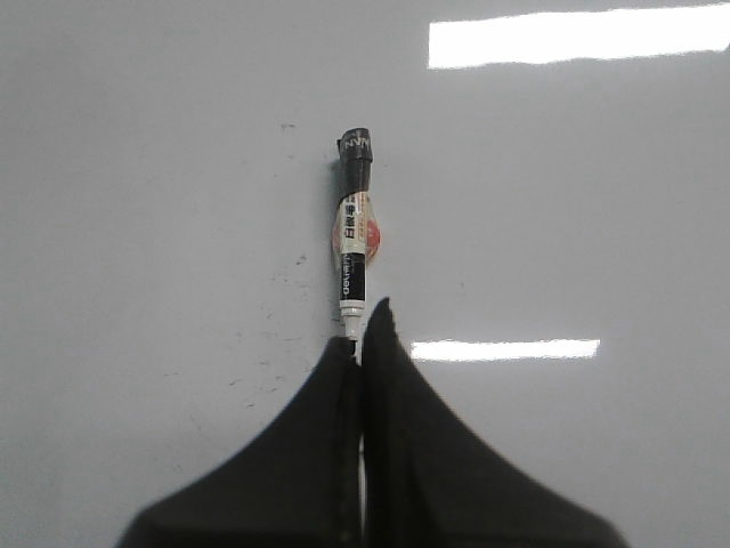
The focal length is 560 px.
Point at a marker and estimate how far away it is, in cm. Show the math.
Location: (356, 236)
Edge pixels: (356, 129), (356, 341)
Apparent span = 341 - 129 = 212 px
Actual span ≈ 12.8 cm
Distance from the camera = focal length * actual span / apparent span = 560 * 12.8 / 212 = 33.8 cm
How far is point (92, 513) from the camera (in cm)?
31.5
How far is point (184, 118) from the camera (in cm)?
37.2
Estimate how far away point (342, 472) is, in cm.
7.2
